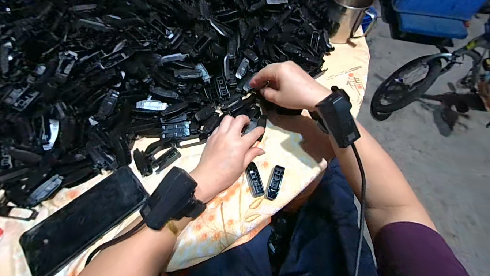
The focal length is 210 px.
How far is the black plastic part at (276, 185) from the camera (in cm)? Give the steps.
Opposite edges: (280, 165), (269, 199)
Actual size ≈ 5.8 cm
Size in the image = √((280 − 269)² + (199 − 165)²) = 36 px
Depth = focal length × actual size / size in the image = 210 × 5.8 / 36 = 33.8 cm
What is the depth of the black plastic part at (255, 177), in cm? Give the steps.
Opposite edges: (249, 163), (259, 196)
Actual size ≈ 5.7 cm
Size in the image = √((259 − 249)² + (196 − 163)²) = 34 px
Depth = focal length × actual size / size in the image = 210 × 5.7 / 34 = 35.2 cm
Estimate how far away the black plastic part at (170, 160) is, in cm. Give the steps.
Opposite edges: (155, 172), (180, 152)
Actual size ≈ 5.3 cm
Size in the image = √((180 − 155)² + (172 − 152)²) = 32 px
Depth = focal length × actual size / size in the image = 210 × 5.3 / 32 = 34.8 cm
